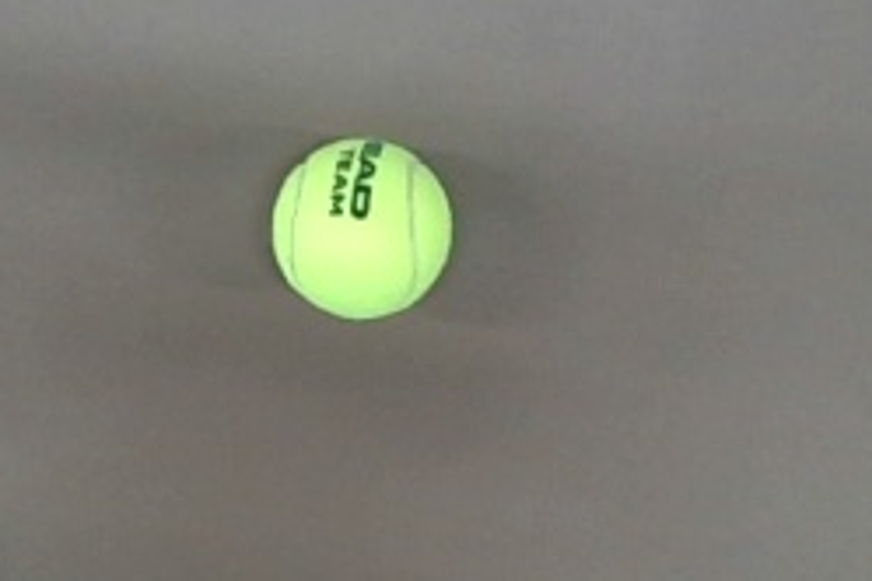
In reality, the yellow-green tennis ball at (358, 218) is 6 cm wide.
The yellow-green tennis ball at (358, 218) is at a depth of 46 cm.
